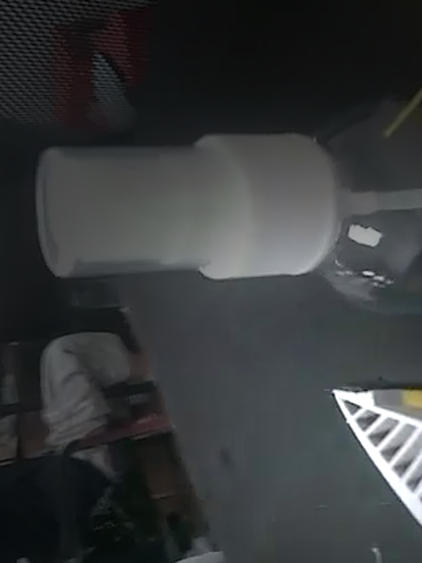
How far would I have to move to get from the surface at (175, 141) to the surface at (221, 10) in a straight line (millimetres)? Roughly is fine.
99
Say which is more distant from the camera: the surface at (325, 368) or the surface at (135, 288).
surface at (135, 288)
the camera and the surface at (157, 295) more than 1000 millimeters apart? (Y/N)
N
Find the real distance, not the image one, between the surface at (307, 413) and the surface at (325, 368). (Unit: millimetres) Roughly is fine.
31
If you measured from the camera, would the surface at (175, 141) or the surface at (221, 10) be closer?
surface at (221, 10)
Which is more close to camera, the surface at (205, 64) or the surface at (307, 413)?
surface at (307, 413)
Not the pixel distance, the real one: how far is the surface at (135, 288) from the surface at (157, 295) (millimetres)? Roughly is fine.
56
